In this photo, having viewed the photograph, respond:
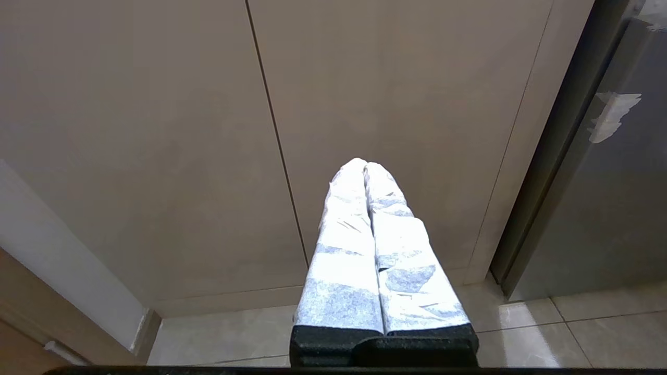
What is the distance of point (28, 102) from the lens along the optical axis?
0.564m

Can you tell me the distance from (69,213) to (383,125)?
70.7 centimetres

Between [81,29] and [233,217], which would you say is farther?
[233,217]

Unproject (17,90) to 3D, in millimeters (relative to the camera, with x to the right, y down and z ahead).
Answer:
(-515, -165, 549)

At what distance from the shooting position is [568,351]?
0.873 metres

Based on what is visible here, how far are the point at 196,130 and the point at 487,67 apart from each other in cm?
52.8

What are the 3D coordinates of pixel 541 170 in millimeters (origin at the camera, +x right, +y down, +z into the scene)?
(453, -46, 731)

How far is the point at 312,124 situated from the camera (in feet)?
2.061

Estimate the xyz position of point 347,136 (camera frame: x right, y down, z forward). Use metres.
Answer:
(0.028, -0.106, 0.651)

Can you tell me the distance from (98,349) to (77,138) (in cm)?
54.4

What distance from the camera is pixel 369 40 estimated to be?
1.748ft

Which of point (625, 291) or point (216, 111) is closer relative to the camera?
point (216, 111)

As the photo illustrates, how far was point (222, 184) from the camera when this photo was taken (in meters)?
0.711

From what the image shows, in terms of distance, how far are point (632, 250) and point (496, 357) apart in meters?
0.429

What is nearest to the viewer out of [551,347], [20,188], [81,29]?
[81,29]

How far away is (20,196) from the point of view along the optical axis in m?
0.670

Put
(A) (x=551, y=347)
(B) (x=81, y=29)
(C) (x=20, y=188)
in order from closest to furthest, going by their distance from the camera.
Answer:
(B) (x=81, y=29)
(C) (x=20, y=188)
(A) (x=551, y=347)

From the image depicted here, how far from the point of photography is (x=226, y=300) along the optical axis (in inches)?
39.90

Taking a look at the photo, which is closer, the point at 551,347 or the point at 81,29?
the point at 81,29

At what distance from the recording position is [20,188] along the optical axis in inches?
26.31

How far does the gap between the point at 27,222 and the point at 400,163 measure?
76.8cm

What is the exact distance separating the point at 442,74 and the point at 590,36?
0.840ft

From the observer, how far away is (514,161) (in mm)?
724
